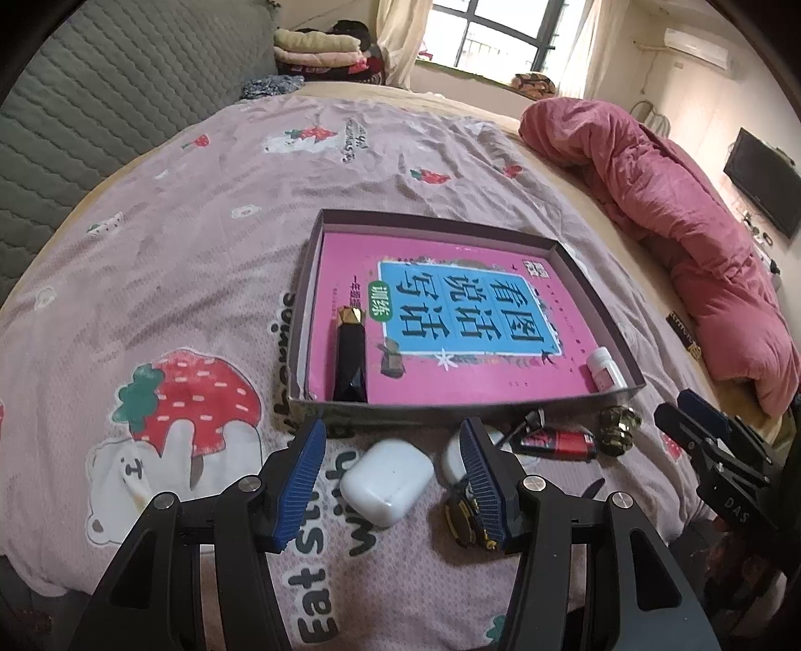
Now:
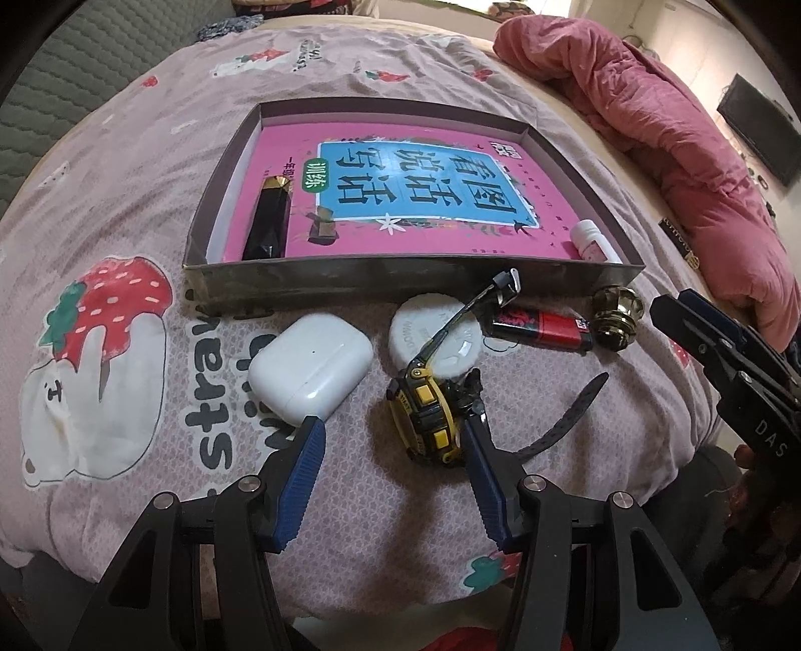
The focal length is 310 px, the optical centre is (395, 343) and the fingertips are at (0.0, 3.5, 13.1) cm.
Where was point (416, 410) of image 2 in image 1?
[472, 513]
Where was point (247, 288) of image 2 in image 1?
[338, 418]
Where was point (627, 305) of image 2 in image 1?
[626, 422]
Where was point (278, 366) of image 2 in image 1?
[366, 481]
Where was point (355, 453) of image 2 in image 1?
[419, 543]
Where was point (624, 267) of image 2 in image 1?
[628, 390]
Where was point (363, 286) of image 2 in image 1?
[428, 421]
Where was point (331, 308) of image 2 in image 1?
[399, 431]
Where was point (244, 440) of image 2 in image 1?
[333, 533]
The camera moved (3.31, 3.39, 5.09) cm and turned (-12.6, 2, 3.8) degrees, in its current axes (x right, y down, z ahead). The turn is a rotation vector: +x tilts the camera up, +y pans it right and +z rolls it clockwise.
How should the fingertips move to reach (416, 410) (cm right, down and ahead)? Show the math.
In image 1: (472, 513)
Lens distortion: too large to triangulate
Depth by eye ≈ 11.8 cm
Right of the camera = (x - centre x) * depth / focal length = (416 - 395) * 11.8 / 310 = 0.8 cm
Down from the camera = (y - centre y) * depth / focal length = (410 - 343) * 11.8 / 310 = 2.6 cm
Offset = (right, down, depth) - fingertips = (0.8, 2.6, 11.8) - (0.0, 3.5, 13.1) = (0.8, -0.9, -1.3) cm
Between the fingers? maybe
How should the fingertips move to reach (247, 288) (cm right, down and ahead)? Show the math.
In image 1: (338, 418)
Lens distortion: too large to triangulate
Depth by eye ≈ 13.7 cm
Right of the camera ≈ -7.2 cm
Down from the camera ≈ -2.7 cm
Offset = (right, down, depth) - fingertips = (-7.2, -2.7, 13.7) - (0.0, 3.5, 13.1) = (-7.2, -6.2, 0.6) cm
Between the fingers? no
